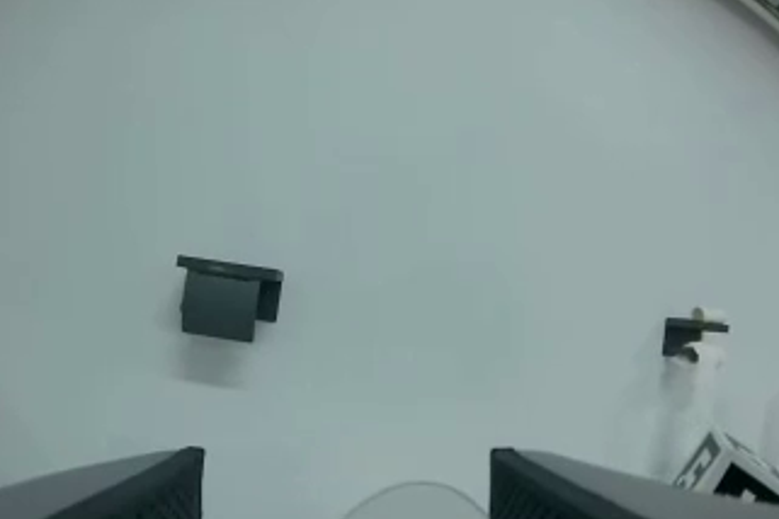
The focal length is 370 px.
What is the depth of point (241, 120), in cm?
71.5
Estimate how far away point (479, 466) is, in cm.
70.8
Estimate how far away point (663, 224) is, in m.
0.771
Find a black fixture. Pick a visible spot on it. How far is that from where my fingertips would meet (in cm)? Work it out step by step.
Where the fingertips would meet: at (366, 448), depth ≈ 11.0 cm
Black fixture: at (224, 297), depth ≈ 59.8 cm
Ahead = object depth − fingertip depth = 59.8 − 11.0 = 48.8 cm
Right of the fingertips ≈ -20.4 cm
Down from the fingertips ≈ -2.4 cm
Total distance = √(ahead² + right² + down²) = √(48.8² + (-20.4)² + (-2.4)²) = 52.9 cm
